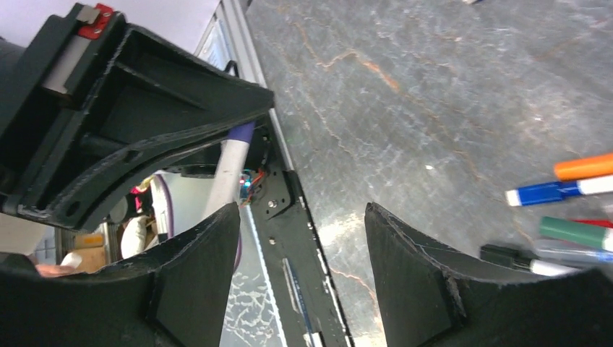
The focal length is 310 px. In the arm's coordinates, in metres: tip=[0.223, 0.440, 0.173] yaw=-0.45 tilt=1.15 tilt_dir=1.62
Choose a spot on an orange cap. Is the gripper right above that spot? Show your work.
Orange cap: at (594, 166)
Where the gripper would land: (445, 200)
Gap right in the image ~ 0.093 m
Gap up in the image ~ 0.023 m
Image right, in the arm's axes = (cos(yaw), sin(yaw)) = (cos(-0.45), sin(-0.45)) = (0.900, -0.435)
Image up, in the arm's axes = (-sin(yaw), cos(yaw)) = (0.435, 0.900)
Move = gap right * image right + gap up * image up = 0.093 * (0.900, -0.435) + 0.023 * (0.435, 0.900) = (0.094, -0.020) m
Goal = tip + move = (0.223, 0.440) + (0.094, -0.020) = (0.317, 0.420) m
Length of the move = sqrt(0.094**2 + (-0.020)**2) = 0.096 m
Lined up (within 0.02 m)? 0.096 >= 0.02, so no
